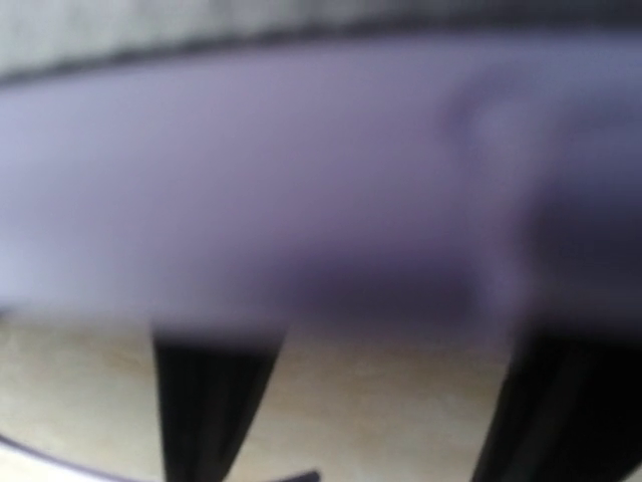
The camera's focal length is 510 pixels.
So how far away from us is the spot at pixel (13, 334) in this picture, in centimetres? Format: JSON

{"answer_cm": 10.8}

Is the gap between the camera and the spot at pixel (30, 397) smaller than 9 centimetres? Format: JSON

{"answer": false}

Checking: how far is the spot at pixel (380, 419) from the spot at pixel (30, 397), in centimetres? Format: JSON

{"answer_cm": 8.2}

